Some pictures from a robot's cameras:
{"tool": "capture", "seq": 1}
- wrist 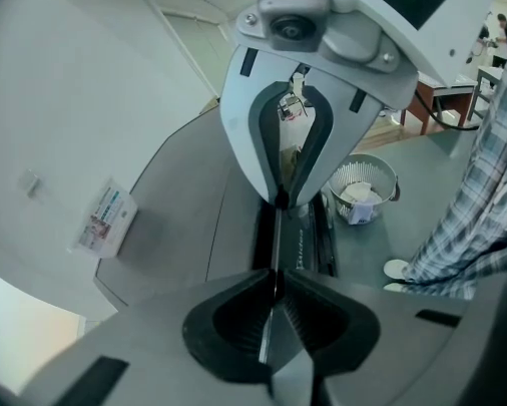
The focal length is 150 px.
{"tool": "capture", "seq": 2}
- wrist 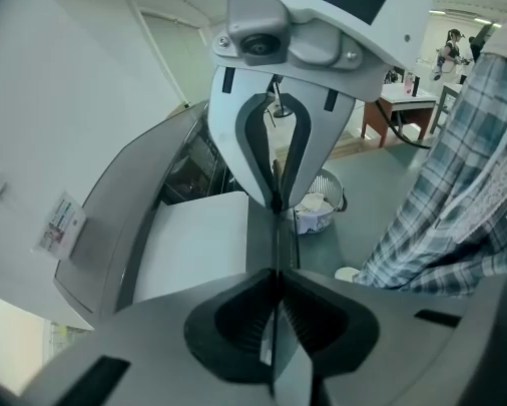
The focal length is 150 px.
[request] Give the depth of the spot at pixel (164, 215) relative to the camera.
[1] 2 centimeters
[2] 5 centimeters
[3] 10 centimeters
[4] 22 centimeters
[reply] 4
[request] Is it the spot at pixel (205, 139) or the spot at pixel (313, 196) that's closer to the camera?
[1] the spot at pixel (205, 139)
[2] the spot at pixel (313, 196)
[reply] 1
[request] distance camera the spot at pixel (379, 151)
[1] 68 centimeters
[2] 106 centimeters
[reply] 2
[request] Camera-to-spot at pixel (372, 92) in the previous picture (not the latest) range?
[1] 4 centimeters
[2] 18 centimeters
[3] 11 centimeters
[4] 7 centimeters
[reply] 4
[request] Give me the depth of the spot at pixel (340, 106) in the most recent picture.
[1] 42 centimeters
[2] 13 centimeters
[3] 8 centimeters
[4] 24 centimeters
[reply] 3
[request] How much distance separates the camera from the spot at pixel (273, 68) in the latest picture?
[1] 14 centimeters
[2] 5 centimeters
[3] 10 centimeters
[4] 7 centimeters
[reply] 4
